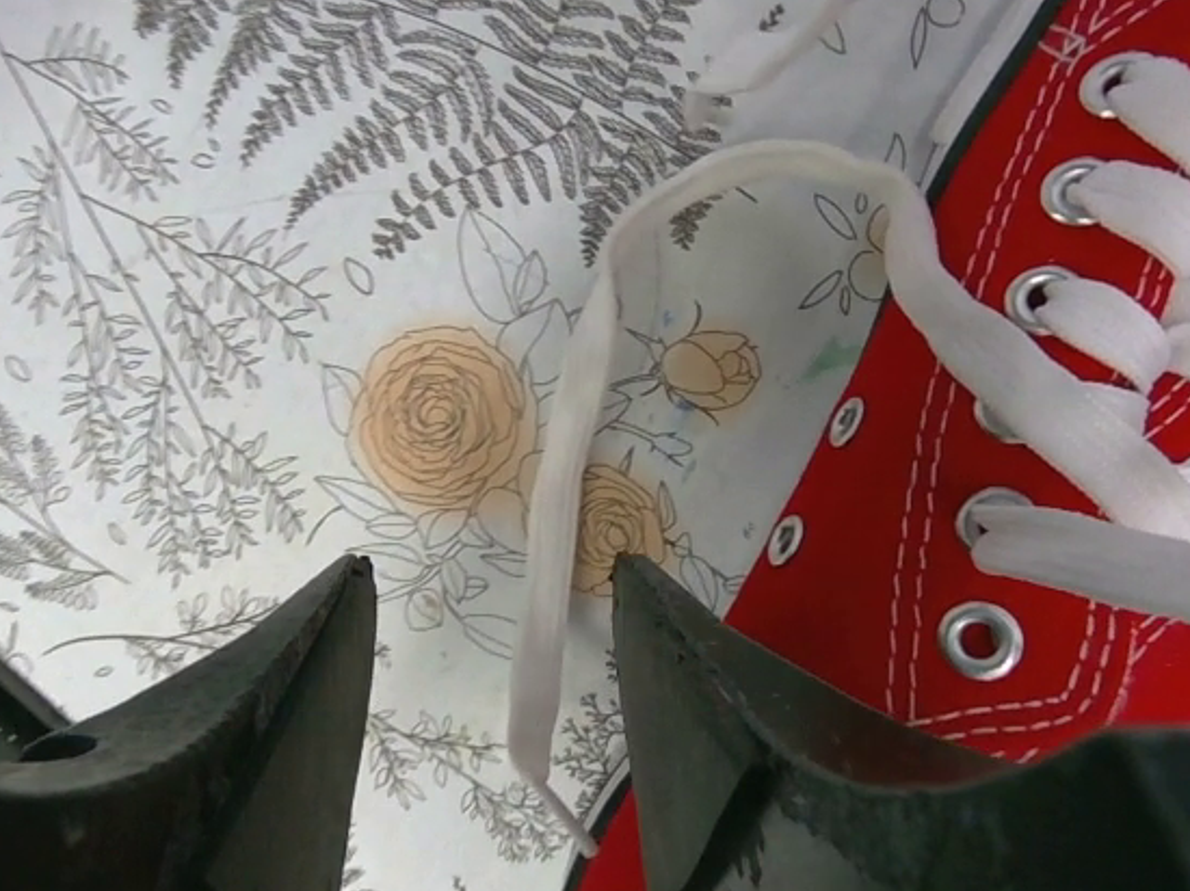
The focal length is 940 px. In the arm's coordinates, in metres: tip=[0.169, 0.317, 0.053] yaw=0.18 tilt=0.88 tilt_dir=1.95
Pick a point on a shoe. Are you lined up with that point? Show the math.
Shoe: at (1095, 500)
Spot straight below the gripper: (548, 546)
Offset right in the image ≈ 0.080 m
Offset up in the image ≈ 0.013 m
Image right, in the arm's axes = (cos(yaw), sin(yaw)) = (cos(0.18), sin(0.18)) = (0.984, 0.179)
Image up, in the arm's axes = (-sin(yaw), cos(yaw)) = (-0.179, 0.984)
Move = offset right × image right + offset up × image up = 0.080 × (0.984, 0.179) + 0.013 × (-0.179, 0.984) = (0.076, 0.027) m
Goal = tip + move = (0.169, 0.317) + (0.076, 0.027) = (0.245, 0.344) m
Distance to move = √(0.076² + 0.027²) = 0.081 m
Lined up (within 0.02 m)? 0.081 ≥ 0.02, so no
